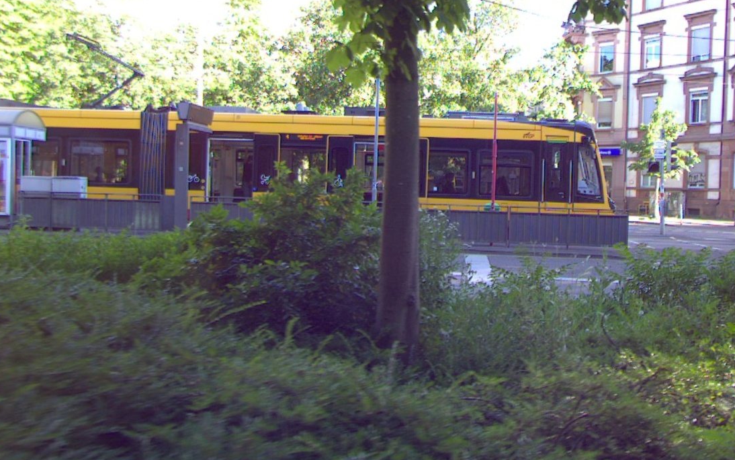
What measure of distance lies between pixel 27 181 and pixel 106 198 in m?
2.12

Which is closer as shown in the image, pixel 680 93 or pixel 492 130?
pixel 492 130

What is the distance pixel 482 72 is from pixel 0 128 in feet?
66.7

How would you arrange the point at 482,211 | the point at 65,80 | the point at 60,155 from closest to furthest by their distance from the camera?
the point at 482,211 < the point at 60,155 < the point at 65,80

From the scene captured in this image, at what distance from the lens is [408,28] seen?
162 inches

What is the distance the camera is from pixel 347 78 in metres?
4.26

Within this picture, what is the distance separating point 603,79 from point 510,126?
2882 cm

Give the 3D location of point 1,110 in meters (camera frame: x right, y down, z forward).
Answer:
(-9.26, -2.93, 17.46)

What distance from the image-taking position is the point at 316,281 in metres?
4.93

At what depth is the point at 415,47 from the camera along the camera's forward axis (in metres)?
4.28

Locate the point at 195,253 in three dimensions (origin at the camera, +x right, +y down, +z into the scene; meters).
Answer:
(-1.29, 0.17, 5.12)

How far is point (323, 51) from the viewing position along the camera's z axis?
13.5 ft

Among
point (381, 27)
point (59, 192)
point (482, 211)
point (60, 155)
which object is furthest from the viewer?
point (60, 155)

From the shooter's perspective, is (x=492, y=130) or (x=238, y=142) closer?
(x=492, y=130)

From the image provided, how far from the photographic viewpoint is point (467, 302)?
537 centimetres

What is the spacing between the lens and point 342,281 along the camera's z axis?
222 inches

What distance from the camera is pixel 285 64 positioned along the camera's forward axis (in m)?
35.6

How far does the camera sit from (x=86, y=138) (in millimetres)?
21734

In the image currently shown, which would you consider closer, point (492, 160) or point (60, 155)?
point (492, 160)

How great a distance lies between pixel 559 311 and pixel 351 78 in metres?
2.74

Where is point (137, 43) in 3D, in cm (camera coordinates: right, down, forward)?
(-1183, -926, 3483)

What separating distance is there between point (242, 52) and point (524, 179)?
19.6 meters

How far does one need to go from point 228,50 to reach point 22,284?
102 ft
